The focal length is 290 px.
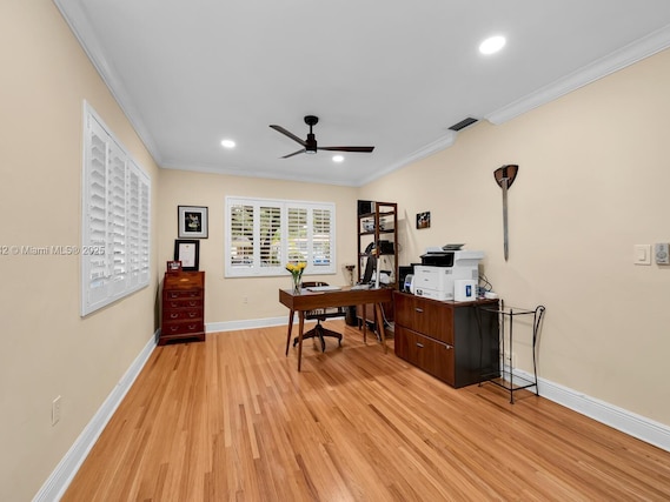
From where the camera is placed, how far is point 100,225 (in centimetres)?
206

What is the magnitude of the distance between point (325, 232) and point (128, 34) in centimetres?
397

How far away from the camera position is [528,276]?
269 centimetres

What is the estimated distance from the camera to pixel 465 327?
2.75 m

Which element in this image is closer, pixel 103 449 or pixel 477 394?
pixel 103 449

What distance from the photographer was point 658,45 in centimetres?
190

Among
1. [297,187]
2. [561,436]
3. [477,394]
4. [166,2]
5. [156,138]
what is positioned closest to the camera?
[166,2]

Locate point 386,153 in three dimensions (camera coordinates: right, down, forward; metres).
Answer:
(0.75, -1.41, 4.17)

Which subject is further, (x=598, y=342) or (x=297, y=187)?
(x=297, y=187)

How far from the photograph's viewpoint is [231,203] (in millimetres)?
4752

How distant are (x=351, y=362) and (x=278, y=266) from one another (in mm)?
2348

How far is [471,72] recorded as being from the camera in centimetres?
230

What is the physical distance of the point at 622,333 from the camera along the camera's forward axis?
2.09m

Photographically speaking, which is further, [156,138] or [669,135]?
[156,138]

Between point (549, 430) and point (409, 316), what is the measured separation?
151cm

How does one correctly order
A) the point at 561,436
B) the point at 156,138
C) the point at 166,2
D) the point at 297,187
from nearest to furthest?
the point at 166,2
the point at 561,436
the point at 156,138
the point at 297,187

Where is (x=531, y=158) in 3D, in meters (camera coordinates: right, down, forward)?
(1.80, -0.85, 2.66)

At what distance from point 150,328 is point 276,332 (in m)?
1.73

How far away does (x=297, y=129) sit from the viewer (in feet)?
10.8

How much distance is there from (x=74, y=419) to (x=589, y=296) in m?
3.64

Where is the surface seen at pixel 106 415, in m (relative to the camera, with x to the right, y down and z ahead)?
(-1.71, 1.24, 2.15)

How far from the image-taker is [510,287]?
2858 mm

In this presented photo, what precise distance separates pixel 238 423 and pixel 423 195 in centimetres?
344
